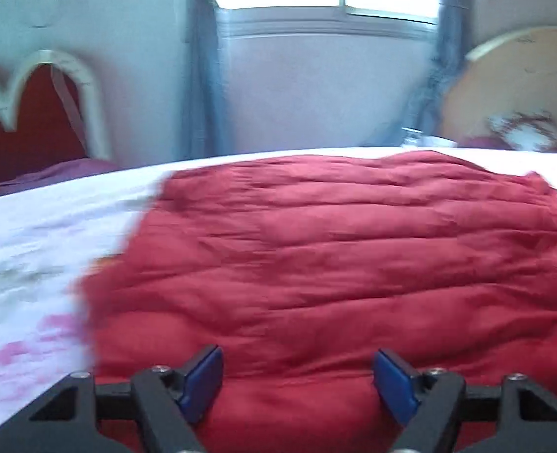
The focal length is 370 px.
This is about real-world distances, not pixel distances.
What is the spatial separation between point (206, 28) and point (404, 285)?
1.044 meters

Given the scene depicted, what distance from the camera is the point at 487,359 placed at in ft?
0.514

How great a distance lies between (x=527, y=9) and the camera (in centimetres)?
111.0

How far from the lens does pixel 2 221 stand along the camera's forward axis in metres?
0.380

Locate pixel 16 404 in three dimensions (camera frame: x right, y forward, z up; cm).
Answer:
(-16.7, 16.6, -10.5)

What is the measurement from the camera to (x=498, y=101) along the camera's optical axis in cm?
125.9

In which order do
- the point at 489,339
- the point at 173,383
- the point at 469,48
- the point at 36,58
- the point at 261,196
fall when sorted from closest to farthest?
the point at 173,383 < the point at 489,339 < the point at 261,196 < the point at 36,58 < the point at 469,48

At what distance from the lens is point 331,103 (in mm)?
1312

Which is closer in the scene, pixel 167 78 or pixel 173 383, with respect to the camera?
pixel 173 383

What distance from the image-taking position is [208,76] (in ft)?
3.457

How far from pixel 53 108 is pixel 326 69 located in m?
0.987

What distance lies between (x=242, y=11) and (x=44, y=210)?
3.406 feet

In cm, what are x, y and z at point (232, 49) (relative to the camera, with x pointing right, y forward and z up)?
(-16.4, 116.9, 61.7)

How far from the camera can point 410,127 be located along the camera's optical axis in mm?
1266

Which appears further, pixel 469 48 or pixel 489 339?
pixel 469 48

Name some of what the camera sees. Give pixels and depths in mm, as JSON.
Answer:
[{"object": "red heart-shaped headboard", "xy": [7, 126], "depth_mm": 1070}, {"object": "white floral sheet", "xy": [2, 289], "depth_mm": 265}, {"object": "large red quilted jacket", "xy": [356, 258], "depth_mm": 224}, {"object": "tan round headboard", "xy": [553, 86], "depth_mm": 1227}]

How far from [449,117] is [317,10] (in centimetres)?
64.2

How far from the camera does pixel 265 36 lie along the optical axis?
116.5 cm
